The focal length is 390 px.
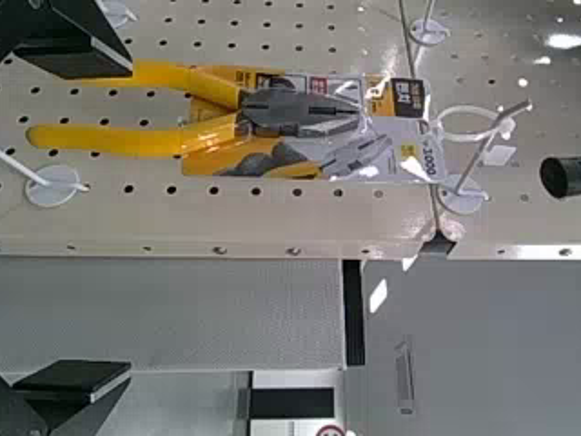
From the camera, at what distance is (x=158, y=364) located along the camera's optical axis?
0.841 ft

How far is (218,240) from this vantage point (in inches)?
10.38

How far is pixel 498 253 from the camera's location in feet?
0.89

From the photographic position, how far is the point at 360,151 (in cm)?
20.2

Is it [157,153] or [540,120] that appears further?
[540,120]

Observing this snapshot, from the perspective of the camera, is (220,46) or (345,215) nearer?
(345,215)

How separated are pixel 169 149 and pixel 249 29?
0.693 feet

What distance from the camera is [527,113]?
31.2 centimetres

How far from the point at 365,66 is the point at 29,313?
0.31 meters

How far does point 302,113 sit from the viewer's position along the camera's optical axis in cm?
19.8

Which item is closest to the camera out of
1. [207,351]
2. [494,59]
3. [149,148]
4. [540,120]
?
[149,148]

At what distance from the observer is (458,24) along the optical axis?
361mm

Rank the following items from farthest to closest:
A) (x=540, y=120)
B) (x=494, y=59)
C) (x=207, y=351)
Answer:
(x=494, y=59)
(x=540, y=120)
(x=207, y=351)

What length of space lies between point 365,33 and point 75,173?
10.47 inches

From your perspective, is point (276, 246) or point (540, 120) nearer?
point (276, 246)

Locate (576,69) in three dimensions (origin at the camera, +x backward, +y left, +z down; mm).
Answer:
(-335, -260, -135)

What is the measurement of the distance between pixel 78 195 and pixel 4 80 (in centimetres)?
13.0

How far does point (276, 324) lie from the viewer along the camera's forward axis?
0.27m

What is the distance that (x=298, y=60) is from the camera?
1.103ft

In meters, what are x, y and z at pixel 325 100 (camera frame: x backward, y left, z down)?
(-0.202, -0.019, -0.060)

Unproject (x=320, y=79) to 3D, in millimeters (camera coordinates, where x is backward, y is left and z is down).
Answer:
(-221, -17, -79)

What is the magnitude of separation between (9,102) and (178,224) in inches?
6.75

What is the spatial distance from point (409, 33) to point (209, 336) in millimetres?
311
